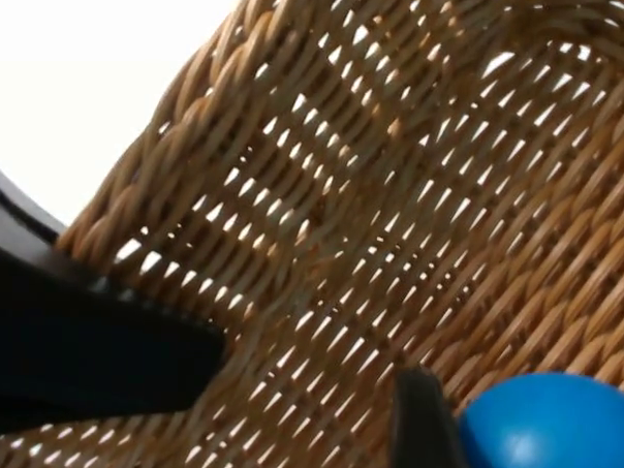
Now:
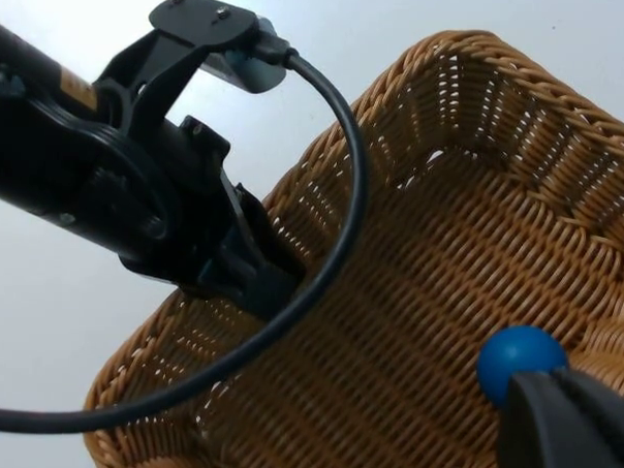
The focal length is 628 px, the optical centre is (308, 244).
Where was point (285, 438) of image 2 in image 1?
out of view
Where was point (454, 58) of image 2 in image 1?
out of view
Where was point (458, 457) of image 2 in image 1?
out of view
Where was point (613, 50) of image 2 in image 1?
out of view
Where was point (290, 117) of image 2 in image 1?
hidden
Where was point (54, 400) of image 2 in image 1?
out of view
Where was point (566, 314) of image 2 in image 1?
out of view
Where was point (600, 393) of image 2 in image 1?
on the gripper
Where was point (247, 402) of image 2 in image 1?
out of view
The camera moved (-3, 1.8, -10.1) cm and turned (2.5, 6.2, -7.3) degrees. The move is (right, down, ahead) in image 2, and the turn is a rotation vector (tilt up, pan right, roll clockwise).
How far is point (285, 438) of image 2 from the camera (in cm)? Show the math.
Match in image 1: out of view, so can't triangulate
Depth by eye ≈ 34.9 cm
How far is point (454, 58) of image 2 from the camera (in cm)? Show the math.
Match in image 1: out of view, so can't triangulate
Depth by eye ≈ 33.6 cm
